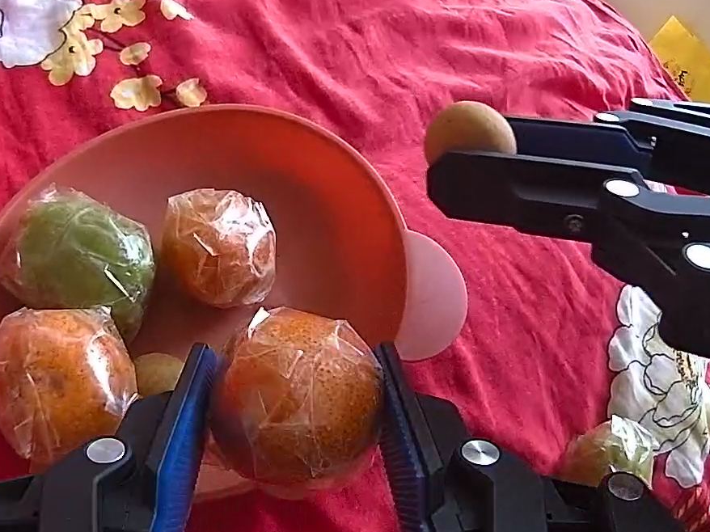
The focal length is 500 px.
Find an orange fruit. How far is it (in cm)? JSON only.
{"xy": [297, 392], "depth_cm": 9.2}
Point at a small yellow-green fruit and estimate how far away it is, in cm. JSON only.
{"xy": [467, 125], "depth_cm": 12.2}
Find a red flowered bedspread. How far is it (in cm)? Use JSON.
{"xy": [135, 2], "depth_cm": 22.9}
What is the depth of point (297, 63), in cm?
23.6
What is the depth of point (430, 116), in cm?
24.4
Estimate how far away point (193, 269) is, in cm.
15.3
